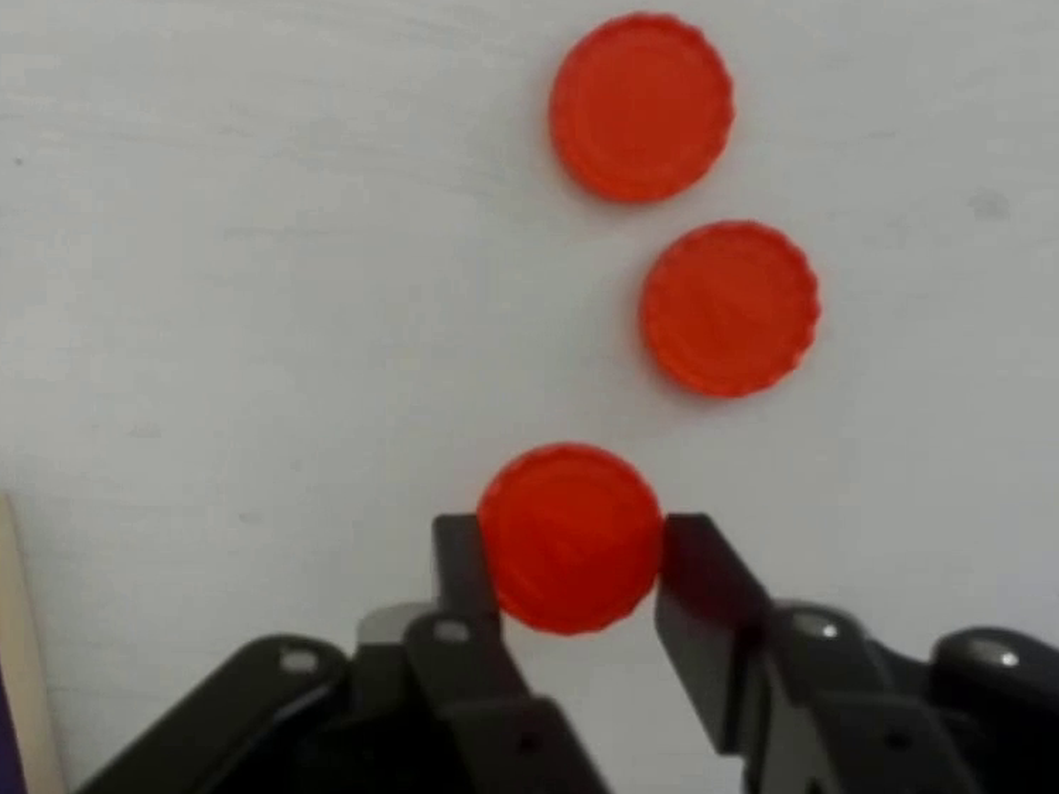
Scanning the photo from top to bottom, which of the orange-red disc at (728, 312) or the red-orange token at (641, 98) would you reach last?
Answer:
The orange-red disc.
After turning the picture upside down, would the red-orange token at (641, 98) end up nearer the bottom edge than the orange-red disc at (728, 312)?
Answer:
Yes.
